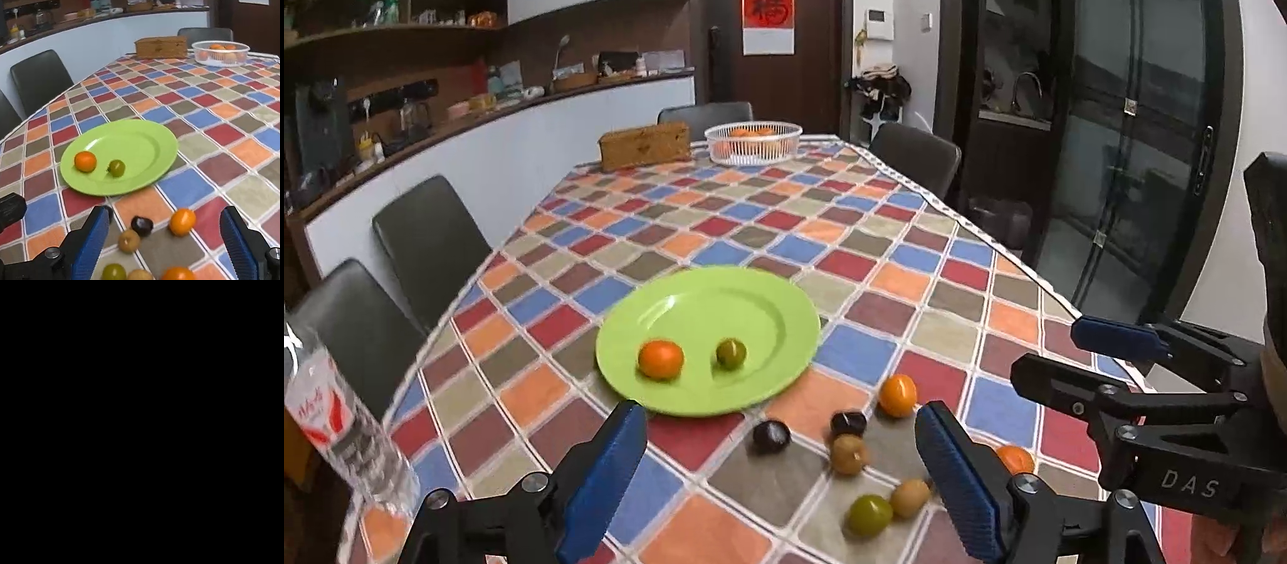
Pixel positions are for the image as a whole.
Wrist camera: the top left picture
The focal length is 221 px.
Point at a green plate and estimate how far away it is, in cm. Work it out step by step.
Location: (147, 140)
Endpoints: (62, 176), (176, 138)
Size in pixels = sqrt((176 - 62)^2 + (176 - 138)^2) = 120 px
Physical size ≈ 21.6 cm
Distance = focal length * physical size / size in pixels = 221 * 21.6 / 120 = 39.8 cm
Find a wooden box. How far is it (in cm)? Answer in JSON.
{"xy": [161, 47], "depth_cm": 98.7}
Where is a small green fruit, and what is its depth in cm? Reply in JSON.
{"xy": [116, 168], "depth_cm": 34.9}
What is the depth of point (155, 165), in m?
0.361
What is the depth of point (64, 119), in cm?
57.2
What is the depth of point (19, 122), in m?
0.868
